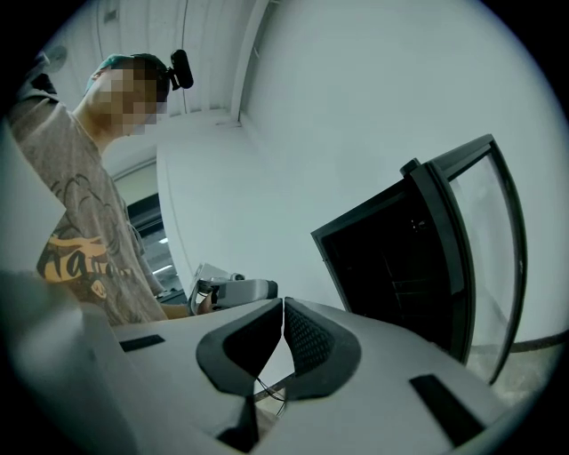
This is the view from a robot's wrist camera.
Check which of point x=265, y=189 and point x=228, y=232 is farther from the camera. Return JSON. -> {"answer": "point x=265, y=189"}
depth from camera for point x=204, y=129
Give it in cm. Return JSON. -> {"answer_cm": 119.6}
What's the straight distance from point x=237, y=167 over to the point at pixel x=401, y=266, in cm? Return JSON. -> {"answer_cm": 139.4}
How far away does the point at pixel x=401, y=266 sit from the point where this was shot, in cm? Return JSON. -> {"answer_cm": 45.4}
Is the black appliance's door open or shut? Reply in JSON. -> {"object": "black appliance door", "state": "open"}
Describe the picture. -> A fisheye view past dark gripper jaws shows a person in a printed T-shirt with a device strapped to their head, beside a white surface with a black box-like appliance on it, in a white-walled room.
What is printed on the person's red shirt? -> The shirt is greyish-brown rather than red, and it has a dark drawing and yellow-orange lettering on it.
